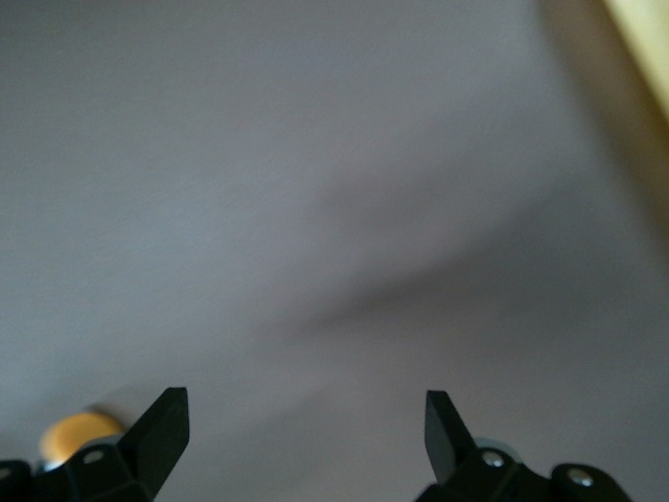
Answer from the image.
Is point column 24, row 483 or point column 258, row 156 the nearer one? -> point column 24, row 483
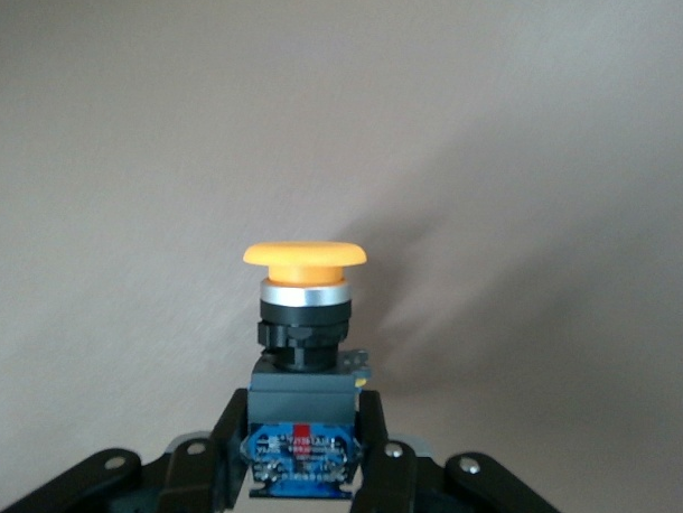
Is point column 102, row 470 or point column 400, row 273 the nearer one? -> point column 102, row 470
